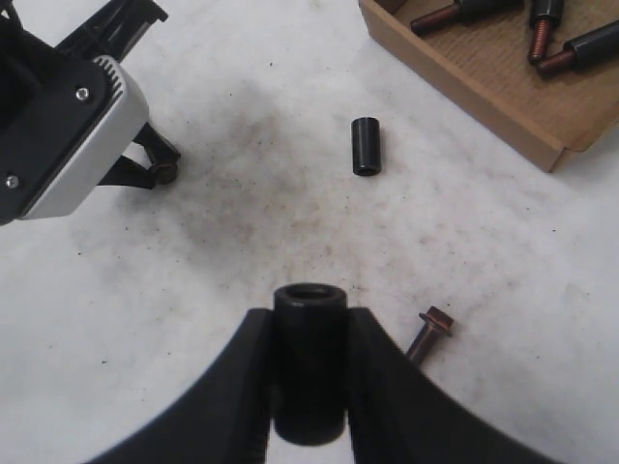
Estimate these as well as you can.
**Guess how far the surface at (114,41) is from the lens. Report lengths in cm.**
24.7 centimetres

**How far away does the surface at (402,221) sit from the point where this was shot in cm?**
29.1 centimetres

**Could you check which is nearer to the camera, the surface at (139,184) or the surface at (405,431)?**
the surface at (405,431)

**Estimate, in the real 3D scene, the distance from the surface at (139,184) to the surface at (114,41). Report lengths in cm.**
10.1 centimetres

